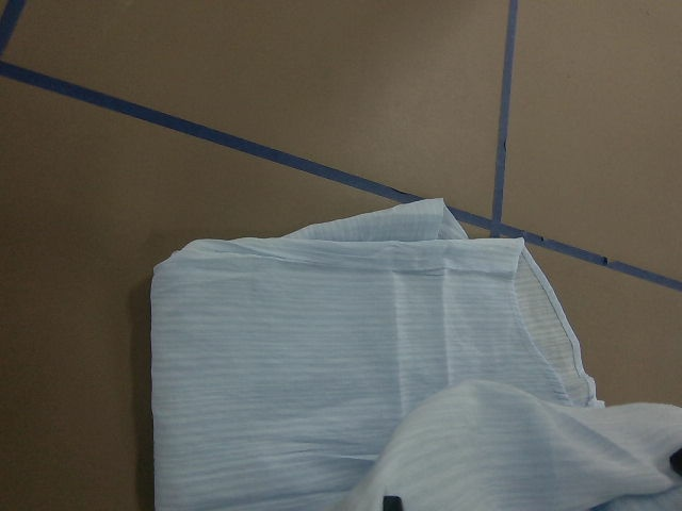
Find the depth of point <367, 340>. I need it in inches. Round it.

Approximately 15 in.

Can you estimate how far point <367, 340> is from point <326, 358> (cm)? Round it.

Approximately 3 cm.

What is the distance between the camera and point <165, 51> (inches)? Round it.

Approximately 15 in.

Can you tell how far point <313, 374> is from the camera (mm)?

Approximately 354 mm.

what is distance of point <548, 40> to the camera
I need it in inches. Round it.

Approximately 20 in.

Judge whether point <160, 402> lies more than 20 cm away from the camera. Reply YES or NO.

YES.

